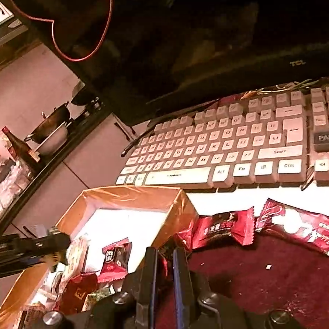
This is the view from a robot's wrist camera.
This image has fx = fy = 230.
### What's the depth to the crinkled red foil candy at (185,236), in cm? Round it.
Approximately 20 cm.

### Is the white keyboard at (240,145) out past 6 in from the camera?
Yes

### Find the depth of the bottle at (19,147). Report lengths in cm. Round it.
Roughly 87 cm.

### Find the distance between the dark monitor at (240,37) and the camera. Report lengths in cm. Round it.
Somewhere near 23 cm.

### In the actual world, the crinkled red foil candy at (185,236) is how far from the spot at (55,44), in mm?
Roughly 390 mm.

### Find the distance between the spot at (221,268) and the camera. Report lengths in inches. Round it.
Close to 7 in.

